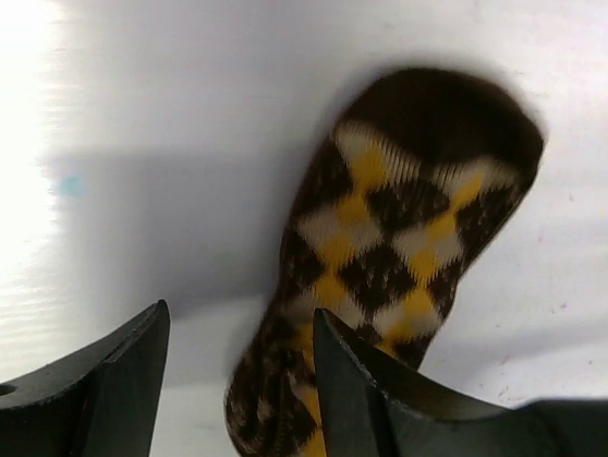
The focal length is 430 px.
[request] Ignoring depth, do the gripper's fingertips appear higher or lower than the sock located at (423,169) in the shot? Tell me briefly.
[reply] The gripper's fingertips are lower in the shot.
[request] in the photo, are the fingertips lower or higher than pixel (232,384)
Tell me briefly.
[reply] The fingertips are higher in the photo.
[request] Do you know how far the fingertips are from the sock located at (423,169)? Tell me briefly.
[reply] approx 8 centimeters
